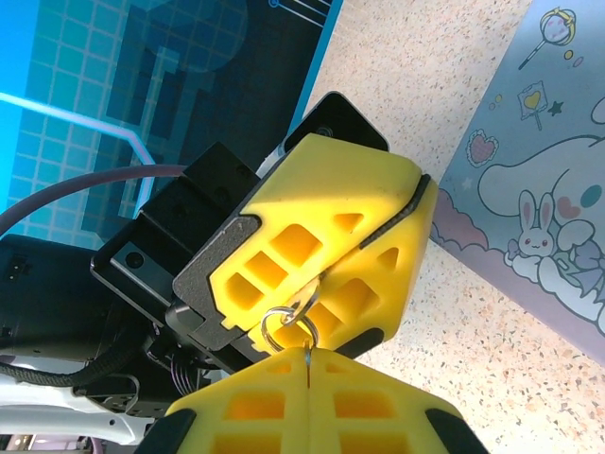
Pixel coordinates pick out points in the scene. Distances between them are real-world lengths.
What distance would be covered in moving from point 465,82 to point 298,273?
27.8 cm

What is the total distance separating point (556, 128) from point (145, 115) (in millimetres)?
619

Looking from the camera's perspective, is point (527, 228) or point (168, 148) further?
point (168, 148)

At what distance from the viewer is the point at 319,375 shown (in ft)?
0.249

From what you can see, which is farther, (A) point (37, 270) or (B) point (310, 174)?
(A) point (37, 270)

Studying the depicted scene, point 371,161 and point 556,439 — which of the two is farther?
point 556,439

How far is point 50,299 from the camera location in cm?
16.3

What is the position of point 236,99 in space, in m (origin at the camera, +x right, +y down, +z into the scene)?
(-0.119, -0.233, 0.657)

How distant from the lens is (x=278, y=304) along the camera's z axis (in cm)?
9.9

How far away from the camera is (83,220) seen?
64.2 cm

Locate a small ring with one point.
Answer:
(284,326)

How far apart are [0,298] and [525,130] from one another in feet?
0.760

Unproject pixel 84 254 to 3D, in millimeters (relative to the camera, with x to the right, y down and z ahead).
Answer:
(-108, 12, 181)

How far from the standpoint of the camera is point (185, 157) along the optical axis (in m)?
0.662

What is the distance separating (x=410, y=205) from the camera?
0.257ft

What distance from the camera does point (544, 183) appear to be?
0.464 ft

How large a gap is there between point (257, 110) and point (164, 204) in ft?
1.906

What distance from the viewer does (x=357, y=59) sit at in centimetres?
48.6
